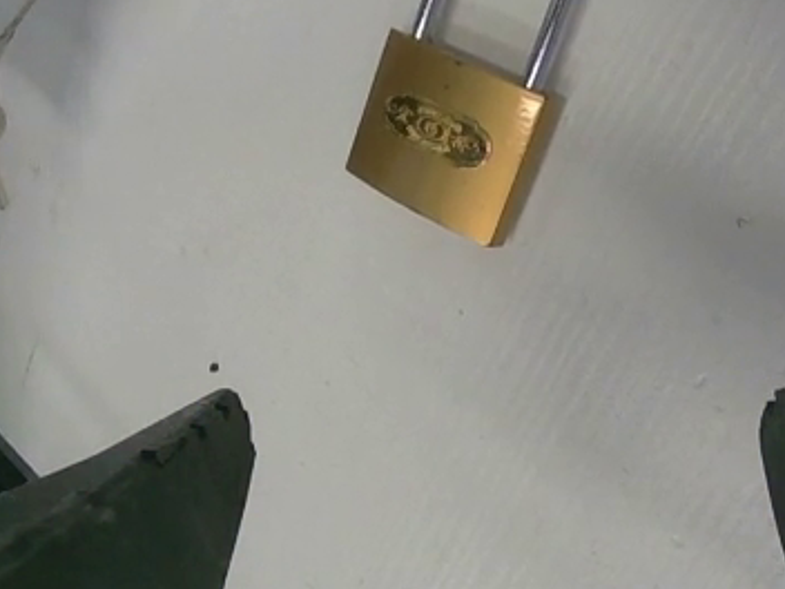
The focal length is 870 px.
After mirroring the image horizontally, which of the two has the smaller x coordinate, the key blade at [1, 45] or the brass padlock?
the brass padlock
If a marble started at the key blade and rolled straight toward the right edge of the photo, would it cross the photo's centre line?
yes
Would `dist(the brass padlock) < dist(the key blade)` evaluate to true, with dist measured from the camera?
yes
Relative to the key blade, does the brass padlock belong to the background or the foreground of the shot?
the foreground
